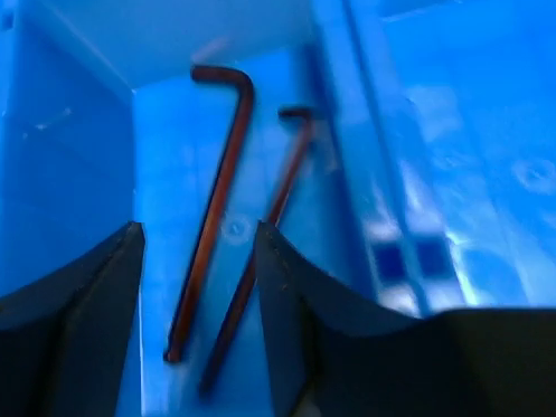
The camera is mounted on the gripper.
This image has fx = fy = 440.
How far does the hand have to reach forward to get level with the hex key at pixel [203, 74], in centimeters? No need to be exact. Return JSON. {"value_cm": 15}
